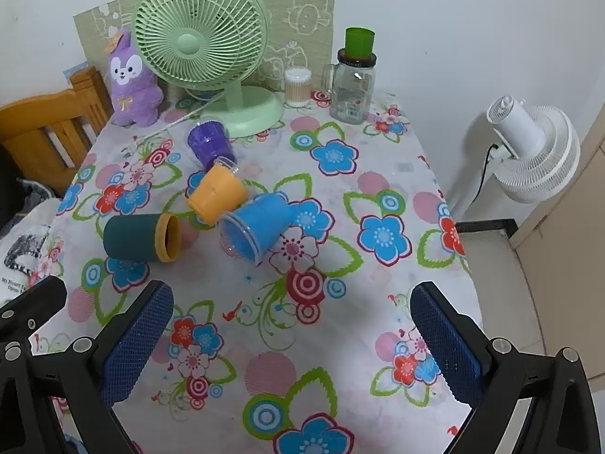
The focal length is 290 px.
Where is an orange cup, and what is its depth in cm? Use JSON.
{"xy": [222, 191], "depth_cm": 38.2}
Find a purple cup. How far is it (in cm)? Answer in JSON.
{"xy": [209, 143], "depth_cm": 44.4}
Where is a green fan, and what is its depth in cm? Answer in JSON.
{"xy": [199, 23], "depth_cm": 32.2}
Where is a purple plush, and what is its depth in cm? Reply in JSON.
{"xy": [136, 96], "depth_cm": 52.3}
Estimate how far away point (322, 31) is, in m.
0.537
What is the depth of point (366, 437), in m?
0.230
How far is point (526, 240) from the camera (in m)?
1.046
